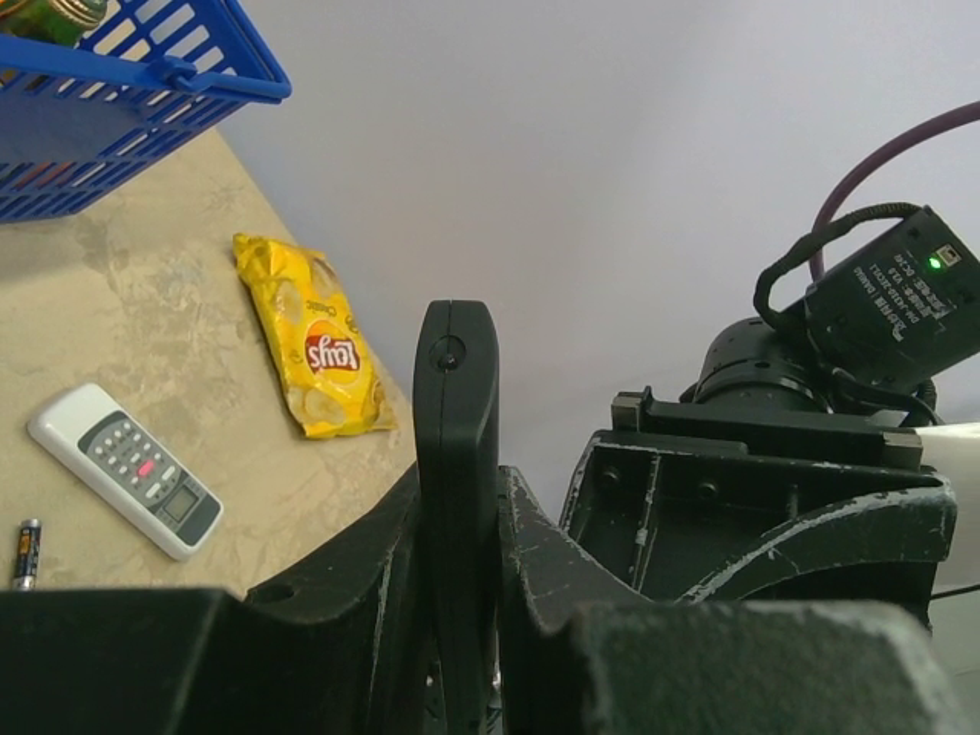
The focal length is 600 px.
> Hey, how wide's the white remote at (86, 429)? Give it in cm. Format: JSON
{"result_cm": 5.0}
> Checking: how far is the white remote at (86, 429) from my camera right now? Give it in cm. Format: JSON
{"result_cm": 38.2}
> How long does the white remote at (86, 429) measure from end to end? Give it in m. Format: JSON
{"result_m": 0.132}
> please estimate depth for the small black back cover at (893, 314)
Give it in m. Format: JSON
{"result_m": 0.214}
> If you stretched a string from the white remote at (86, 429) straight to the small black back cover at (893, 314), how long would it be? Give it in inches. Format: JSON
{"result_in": 17.6}
